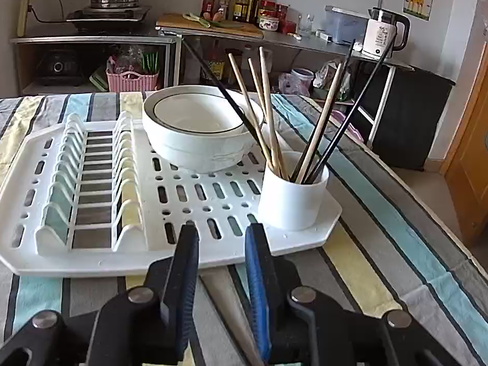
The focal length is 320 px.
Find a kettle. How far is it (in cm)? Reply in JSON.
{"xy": [380, 30], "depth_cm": 122.4}
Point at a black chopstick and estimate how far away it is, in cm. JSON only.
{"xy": [334, 142], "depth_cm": 32.1}
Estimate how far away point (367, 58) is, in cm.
125.7
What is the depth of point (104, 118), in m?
0.518
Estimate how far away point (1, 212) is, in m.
0.280
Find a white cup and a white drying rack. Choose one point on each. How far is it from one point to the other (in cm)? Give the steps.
White cup: pixel (289, 205), depth ≈ 31.1 cm
White drying rack: pixel (88, 201), depth ≈ 33.3 cm
Difference across the image ≈ 21.7 cm
Depth difference = 33.3 − 31.1 = 2.2 cm
Straight-line distance = √(difference across the image² + depth difference²) = √(21.7² + 2.2²) = 21.8 cm
